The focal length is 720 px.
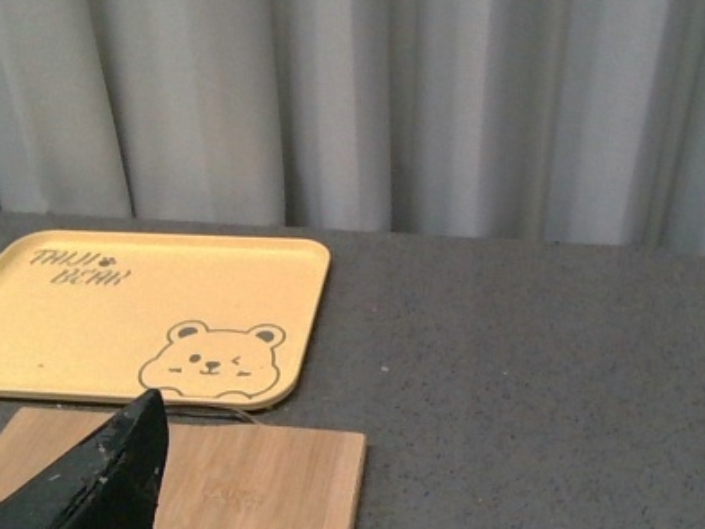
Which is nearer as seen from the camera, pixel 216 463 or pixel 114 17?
pixel 216 463

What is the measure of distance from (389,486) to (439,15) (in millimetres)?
418

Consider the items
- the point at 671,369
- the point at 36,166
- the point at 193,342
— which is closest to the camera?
the point at 671,369

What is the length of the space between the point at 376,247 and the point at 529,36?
0.814ft

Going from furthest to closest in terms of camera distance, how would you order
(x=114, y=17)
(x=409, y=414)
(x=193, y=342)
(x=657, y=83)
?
(x=114, y=17)
(x=657, y=83)
(x=193, y=342)
(x=409, y=414)

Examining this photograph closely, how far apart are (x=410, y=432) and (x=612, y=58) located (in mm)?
380

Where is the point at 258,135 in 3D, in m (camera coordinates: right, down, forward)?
(-0.092, -0.126, 0.704)

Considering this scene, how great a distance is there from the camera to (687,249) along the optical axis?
2.400 feet

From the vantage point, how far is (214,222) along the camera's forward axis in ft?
2.49

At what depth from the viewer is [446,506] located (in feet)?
1.43

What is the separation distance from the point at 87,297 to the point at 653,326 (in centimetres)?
49.1

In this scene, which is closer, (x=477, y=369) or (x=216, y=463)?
(x=216, y=463)

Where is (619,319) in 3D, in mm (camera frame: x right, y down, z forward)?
(227, 47, 598)

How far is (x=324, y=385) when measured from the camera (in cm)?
53.6

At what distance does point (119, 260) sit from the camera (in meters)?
0.70

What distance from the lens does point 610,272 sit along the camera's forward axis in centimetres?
66.7

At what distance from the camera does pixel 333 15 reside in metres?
0.63

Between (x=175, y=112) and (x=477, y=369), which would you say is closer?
(x=477, y=369)

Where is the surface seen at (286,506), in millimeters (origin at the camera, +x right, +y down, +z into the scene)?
(-38, 141, 422)

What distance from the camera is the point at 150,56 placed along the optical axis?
67.4 cm

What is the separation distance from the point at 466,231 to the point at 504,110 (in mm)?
130

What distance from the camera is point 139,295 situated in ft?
2.12

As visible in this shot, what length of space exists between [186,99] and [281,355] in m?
0.28
